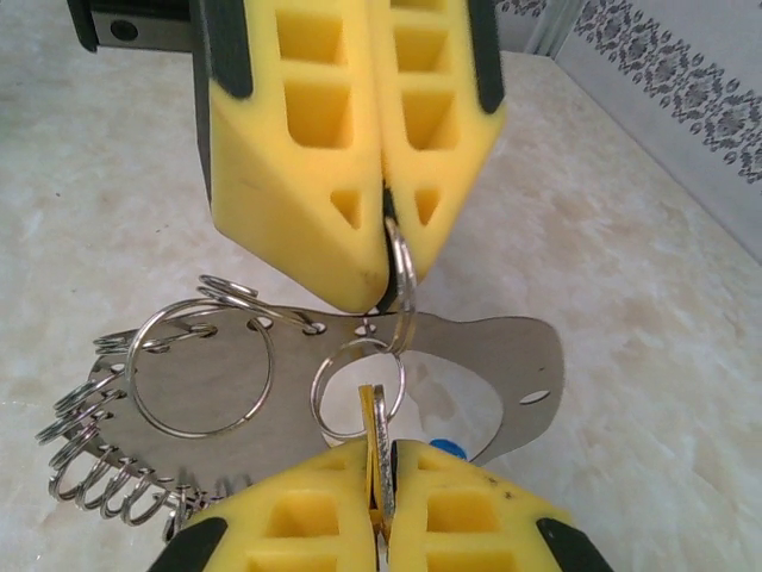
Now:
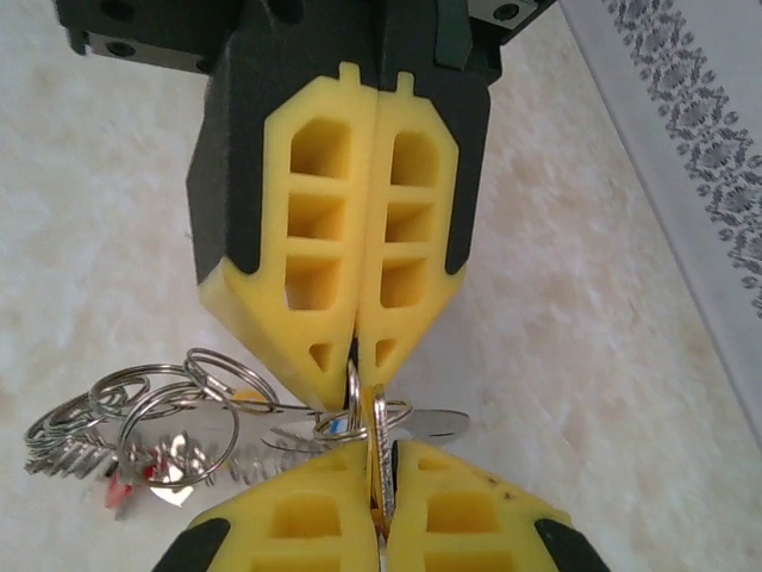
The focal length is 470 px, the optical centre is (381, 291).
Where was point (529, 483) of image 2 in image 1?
[672, 536]
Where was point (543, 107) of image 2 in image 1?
[571, 150]
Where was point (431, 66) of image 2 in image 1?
moved
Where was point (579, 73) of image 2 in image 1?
[597, 117]
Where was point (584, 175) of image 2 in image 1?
[631, 202]
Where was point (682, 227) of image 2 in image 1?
[758, 233]
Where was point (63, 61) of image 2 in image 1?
[122, 182]
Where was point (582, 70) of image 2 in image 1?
[600, 114]
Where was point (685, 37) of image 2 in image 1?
[694, 59]
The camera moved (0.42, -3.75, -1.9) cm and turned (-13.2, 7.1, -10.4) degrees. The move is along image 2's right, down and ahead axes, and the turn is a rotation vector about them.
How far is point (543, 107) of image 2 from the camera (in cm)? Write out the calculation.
Same point in image 1: (571, 150)
Lens distortion: small
With the camera's turn undone = (571, 150) rotated by (13.2, -7.1, 10.4) degrees = (553, 66)
Parallax in y = 66 - 107 = -41 px
Pixels from centre = 66 - 291 = -225 px
Depth = (focal length × move down - pixels from centre × move ahead) / parallax = (470 × (-3.75) - (-225) × (-1.9)) / (-41) = (-1762.5 - 427.5) / (-41) = -2190 / (-41) = 53.4 cm
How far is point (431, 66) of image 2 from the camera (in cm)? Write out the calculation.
Same point in image 1: it moved, so can't triangulate
Depth by eye ≈ 8.7 cm
